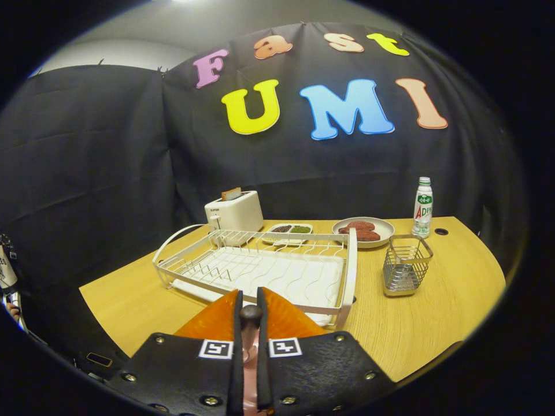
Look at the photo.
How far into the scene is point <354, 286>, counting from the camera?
approximately 19.9 cm
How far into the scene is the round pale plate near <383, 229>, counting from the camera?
approximately 57.2 cm
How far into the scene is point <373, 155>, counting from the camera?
approximately 64.7 cm
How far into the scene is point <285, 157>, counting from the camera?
approximately 77.5 cm
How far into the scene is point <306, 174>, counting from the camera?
approximately 76.6 cm
